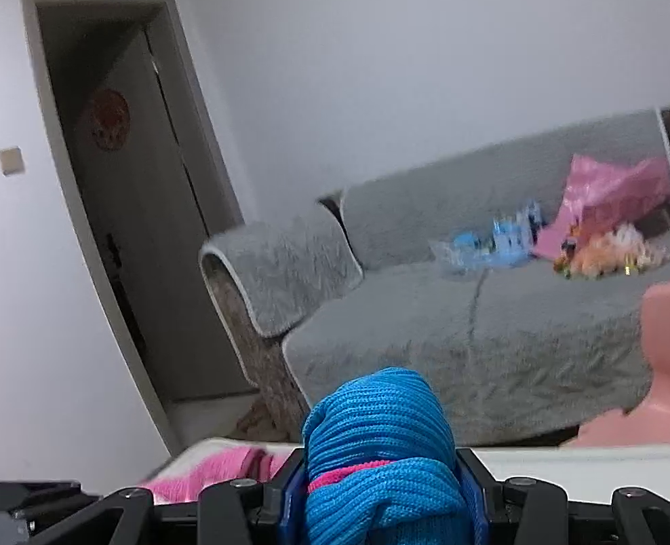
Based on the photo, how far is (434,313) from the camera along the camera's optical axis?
1.26m

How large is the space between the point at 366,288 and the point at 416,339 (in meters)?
0.51

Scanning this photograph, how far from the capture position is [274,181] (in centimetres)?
215.2

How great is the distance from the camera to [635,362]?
2.964 feet

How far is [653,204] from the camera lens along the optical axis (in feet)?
3.66

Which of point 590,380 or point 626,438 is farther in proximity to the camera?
point 590,380

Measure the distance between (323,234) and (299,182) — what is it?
0.43 m

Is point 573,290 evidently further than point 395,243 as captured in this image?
No

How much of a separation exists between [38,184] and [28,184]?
0.142 feet

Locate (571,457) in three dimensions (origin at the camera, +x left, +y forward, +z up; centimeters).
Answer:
(-22.0, 41.1, -16.9)

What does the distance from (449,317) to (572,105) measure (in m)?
0.86

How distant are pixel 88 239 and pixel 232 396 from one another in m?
1.20

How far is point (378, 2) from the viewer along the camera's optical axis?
66.79 inches

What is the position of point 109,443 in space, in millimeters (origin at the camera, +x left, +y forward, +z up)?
(782, 1530, -552)

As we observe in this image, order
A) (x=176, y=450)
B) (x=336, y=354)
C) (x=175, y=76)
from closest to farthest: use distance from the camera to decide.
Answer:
(x=336, y=354)
(x=176, y=450)
(x=175, y=76)

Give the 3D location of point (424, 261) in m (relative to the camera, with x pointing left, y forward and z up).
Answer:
(-0.302, 1.705, 0.039)

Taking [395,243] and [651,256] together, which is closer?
[651,256]

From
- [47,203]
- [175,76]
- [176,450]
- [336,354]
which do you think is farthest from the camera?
[175,76]

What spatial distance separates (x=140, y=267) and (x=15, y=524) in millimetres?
2464

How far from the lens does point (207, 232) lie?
229.5cm

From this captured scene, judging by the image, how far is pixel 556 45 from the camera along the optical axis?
1424mm

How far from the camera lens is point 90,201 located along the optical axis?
252.9cm

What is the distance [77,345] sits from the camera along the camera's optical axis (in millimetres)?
1522
